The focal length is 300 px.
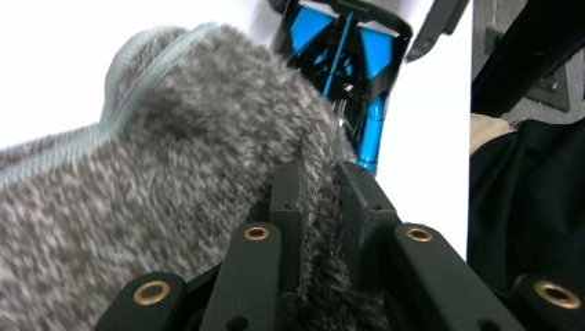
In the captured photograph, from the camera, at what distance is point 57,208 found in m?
0.098

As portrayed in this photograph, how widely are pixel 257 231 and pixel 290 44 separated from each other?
113mm

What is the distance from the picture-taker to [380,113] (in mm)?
143

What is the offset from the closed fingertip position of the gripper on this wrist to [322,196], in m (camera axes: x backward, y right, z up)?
(0.022, -0.001, -0.002)

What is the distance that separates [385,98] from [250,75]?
76 mm

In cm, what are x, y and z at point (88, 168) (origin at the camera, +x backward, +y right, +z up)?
(-10.5, -7.2, -0.1)

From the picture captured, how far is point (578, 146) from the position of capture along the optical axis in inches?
10.33

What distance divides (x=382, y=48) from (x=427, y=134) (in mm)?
55

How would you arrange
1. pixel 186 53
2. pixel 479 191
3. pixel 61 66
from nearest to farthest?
pixel 186 53, pixel 61 66, pixel 479 191

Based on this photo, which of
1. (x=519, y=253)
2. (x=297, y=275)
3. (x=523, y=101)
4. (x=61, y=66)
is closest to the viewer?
(x=297, y=275)

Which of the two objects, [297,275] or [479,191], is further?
[479,191]

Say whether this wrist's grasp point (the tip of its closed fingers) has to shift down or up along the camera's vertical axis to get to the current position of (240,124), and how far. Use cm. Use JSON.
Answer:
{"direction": "up", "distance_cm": 2.1}

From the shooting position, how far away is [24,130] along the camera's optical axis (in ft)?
0.460

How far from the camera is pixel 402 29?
0.155 m

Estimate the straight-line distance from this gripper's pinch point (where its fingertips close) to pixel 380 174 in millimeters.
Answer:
56

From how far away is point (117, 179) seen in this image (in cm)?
10.3

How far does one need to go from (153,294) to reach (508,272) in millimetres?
242

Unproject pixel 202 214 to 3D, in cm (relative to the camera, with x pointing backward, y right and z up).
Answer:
(-10.0, -3.0, -1.6)

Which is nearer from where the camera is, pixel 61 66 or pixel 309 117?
pixel 309 117

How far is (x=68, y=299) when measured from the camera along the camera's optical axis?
8.9cm

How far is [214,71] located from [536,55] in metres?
0.432

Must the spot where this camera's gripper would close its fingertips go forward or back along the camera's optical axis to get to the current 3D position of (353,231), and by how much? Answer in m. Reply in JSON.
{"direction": "back", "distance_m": 0.034}

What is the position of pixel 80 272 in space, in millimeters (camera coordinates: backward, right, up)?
(-92, -66, -33)

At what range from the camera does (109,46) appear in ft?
0.548

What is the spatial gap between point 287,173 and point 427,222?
93 mm

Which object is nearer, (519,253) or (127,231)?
(127,231)

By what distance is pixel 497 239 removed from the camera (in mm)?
224
